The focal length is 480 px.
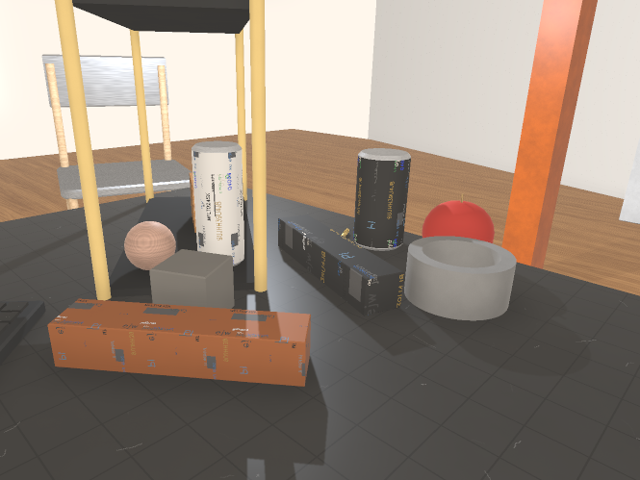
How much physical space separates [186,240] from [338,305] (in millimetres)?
242

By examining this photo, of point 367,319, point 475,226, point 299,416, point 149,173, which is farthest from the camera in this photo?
point 149,173

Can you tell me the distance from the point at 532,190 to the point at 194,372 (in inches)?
66.74

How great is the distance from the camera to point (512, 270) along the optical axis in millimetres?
463

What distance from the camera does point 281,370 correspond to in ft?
1.154

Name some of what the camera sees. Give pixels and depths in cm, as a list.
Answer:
- box (183, 341): 35.0 cm
- can (218, 198): 50.5 cm

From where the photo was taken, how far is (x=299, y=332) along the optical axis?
0.355m

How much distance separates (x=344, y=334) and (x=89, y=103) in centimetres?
168.1

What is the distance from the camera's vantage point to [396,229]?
61.8 cm

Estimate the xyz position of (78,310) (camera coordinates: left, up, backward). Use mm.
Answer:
(190, -56, -375)

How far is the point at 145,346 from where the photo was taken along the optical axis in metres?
0.353

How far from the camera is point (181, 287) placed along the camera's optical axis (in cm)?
41.2

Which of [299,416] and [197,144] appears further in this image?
[197,144]

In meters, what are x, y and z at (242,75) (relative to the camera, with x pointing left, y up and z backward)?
(0.124, 0.262, -0.769)

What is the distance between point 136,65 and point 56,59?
1.176m

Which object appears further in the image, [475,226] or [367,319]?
[475,226]

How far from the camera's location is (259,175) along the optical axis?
1.513ft

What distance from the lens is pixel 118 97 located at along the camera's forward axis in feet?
5.868
